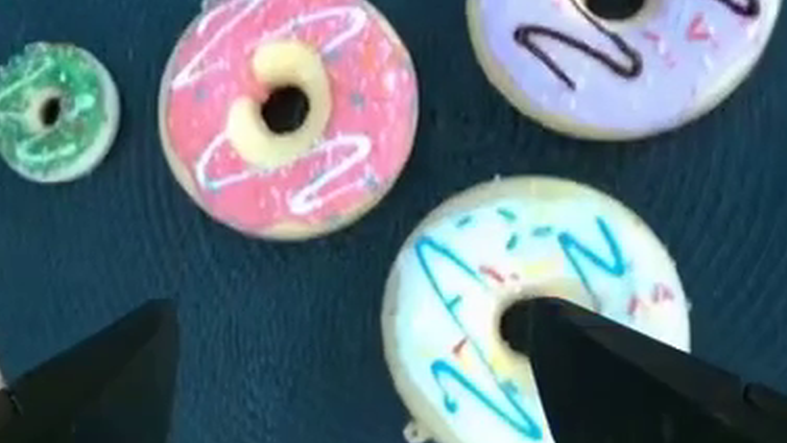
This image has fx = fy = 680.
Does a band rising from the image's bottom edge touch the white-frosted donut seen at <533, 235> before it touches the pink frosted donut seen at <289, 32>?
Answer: yes
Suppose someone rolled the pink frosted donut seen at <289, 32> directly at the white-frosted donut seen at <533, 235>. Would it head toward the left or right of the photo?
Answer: right
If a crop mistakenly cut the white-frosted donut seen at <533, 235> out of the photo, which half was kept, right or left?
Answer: left
